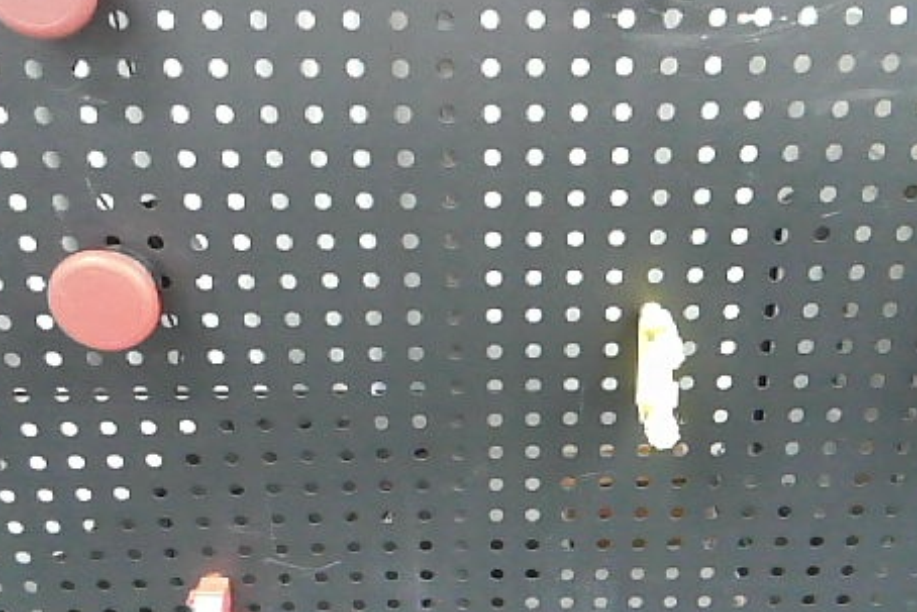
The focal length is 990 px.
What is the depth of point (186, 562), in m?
0.442
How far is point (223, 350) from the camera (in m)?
0.394
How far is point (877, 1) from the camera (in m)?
0.347
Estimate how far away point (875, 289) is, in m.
0.396
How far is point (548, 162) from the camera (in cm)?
36.7
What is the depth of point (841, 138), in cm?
36.8
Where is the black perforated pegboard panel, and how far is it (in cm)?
(338, 384), 40.4 cm
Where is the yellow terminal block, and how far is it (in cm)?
(657, 390), 36.7 cm
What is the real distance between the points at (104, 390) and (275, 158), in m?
0.123
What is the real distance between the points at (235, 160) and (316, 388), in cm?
9.5
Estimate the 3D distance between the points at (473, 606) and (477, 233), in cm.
17.7
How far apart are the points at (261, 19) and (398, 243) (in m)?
0.091
